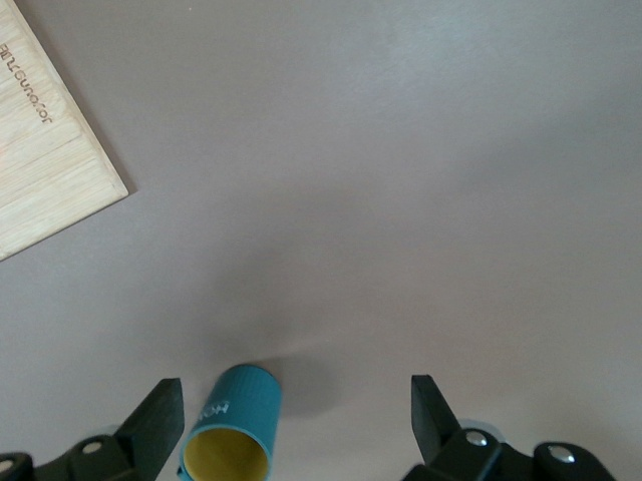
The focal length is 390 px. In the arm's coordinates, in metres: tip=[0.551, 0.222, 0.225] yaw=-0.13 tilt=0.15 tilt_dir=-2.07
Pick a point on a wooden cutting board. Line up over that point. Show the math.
Wooden cutting board: at (40, 169)
Where the gripper would land: (322, 244)
Offset right in the image ≈ -0.266 m
Offset up in the image ≈ 0.078 m
Image right, in the arm's axes = (cos(yaw), sin(yaw)) = (cos(-0.13), sin(-0.13)) = (0.992, -0.130)
Image up, in the arm's axes = (-sin(yaw), cos(yaw)) = (0.130, 0.992)
Move = offset right · image right + offset up · image up = -0.266 · (0.992, -0.130) + 0.078 · (0.130, 0.992) = (-0.254, 0.112) m
New position = tip + move = (0.551, 0.222) + (-0.254, 0.112) = (0.297, 0.334) m
Distance to move = √((-0.254)² + 0.112²) = 0.278 m
Lined up to begin with (within 0.02 m)? 0.278 ≥ 0.02, so no
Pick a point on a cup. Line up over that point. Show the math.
Cup: at (234, 427)
Where the gripper would land: (322, 244)
Offset right in the image ≈ -0.069 m
Offset up in the image ≈ -0.125 m
Image right, in the arm's axes = (cos(yaw), sin(yaw)) = (cos(-0.13), sin(-0.13)) = (0.992, -0.130)
Image up, in the arm's axes = (-sin(yaw), cos(yaw)) = (0.130, 0.992)
Move = offset right · image right + offset up · image up = -0.069 · (0.992, -0.130) + (-0.125) · (0.130, 0.992) = (-0.085, -0.115) m
New position = tip + move = (0.551, 0.222) + (-0.085, -0.115) = (0.466, 0.107) m
Distance to move = √((-0.085)² + (-0.115)²) = 0.143 m
Lined up to begin with (within 0.02 m)? 0.143 ≥ 0.02, so no
